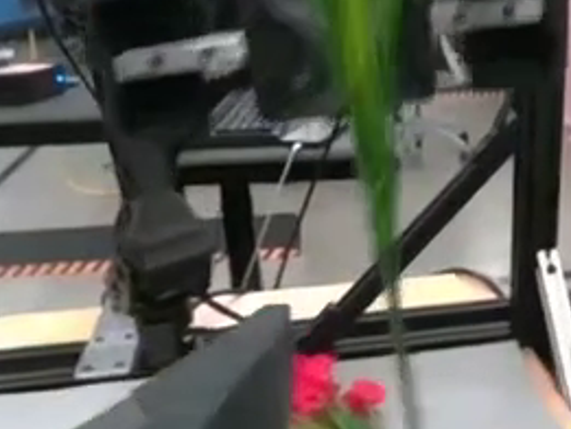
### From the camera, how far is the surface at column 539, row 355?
Close to 68.0cm.

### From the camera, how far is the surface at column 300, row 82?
Close to 23.9cm.

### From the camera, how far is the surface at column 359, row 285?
Close to 69.0cm.

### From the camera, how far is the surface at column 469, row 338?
Close to 71.4cm.

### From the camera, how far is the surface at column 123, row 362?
Close to 71.9cm.

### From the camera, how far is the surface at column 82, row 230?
Close to 367.3cm.

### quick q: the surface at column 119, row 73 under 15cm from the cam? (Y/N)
N

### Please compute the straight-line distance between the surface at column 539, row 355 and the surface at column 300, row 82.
I'd say 53.8cm.

